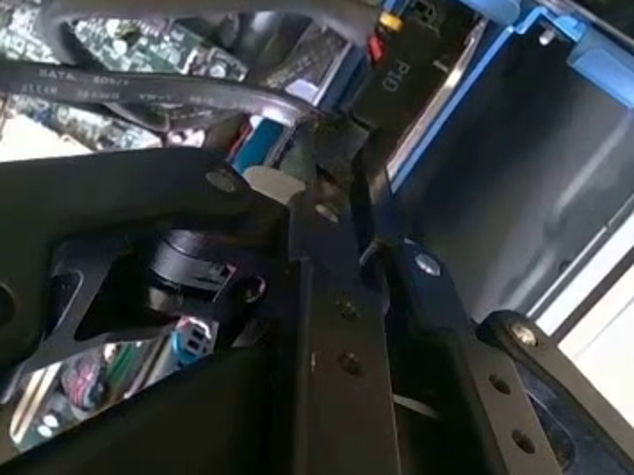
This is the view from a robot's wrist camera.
Between the spot at pixel (533, 198) and the spot at pixel (29, 112), the nearer to the camera turns out to be the spot at pixel (533, 198).
From the spot at pixel (367, 61) to the spot at pixel (72, 134) it is 20.1 cm.
Looking at the spot at pixel (105, 392) and the spot at pixel (579, 196), the camera sits closer to the spot at pixel (579, 196).
Seen from the camera, the spot at pixel (72, 134) lies at a depth of 31.0 cm.
The range from the camera to the spot at pixel (367, 61) is 14.9 cm.
The camera sees the spot at pixel (6, 70) at a depth of 13.4 cm.
The 3D distance between the spot at pixel (579, 196) and the spot at pixel (533, 198) comes to 2.3 cm.
